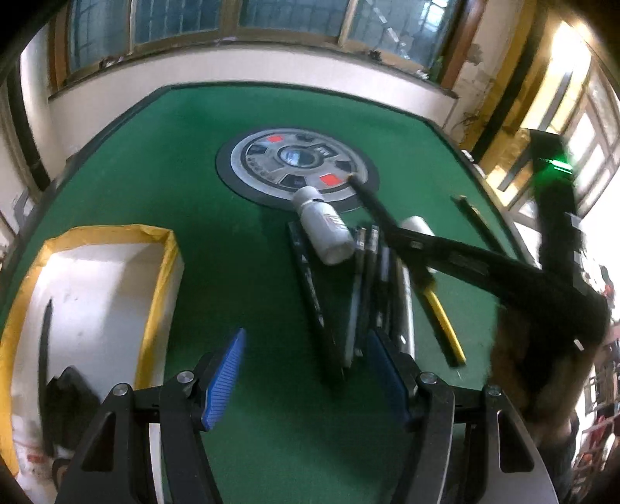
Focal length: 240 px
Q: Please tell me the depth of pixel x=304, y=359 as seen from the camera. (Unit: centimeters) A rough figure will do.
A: 17 cm
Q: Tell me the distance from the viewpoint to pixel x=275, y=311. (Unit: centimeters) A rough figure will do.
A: 18 cm
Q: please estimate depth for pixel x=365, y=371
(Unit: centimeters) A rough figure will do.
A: 17 cm
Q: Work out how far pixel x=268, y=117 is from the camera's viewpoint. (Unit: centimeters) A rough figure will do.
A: 38 cm
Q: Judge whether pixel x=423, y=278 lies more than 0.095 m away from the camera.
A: yep
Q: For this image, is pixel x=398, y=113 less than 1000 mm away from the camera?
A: yep
